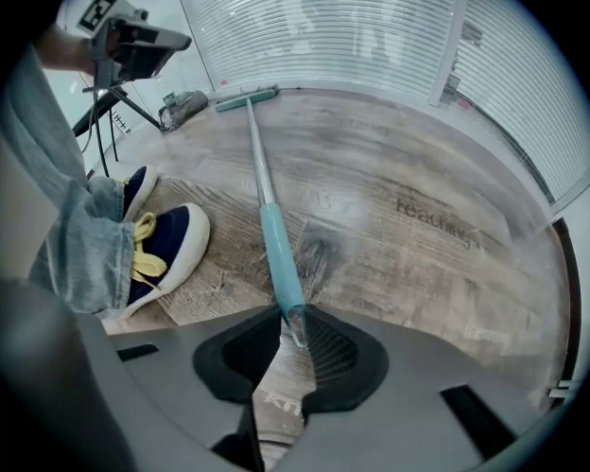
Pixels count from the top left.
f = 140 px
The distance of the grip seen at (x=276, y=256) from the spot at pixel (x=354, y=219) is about 11 centimetres.
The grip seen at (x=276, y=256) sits 14 centimetres from the camera.
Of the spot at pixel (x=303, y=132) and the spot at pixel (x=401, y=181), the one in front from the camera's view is the spot at pixel (x=401, y=181).
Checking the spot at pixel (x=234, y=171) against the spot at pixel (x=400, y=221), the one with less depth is the spot at pixel (x=400, y=221).
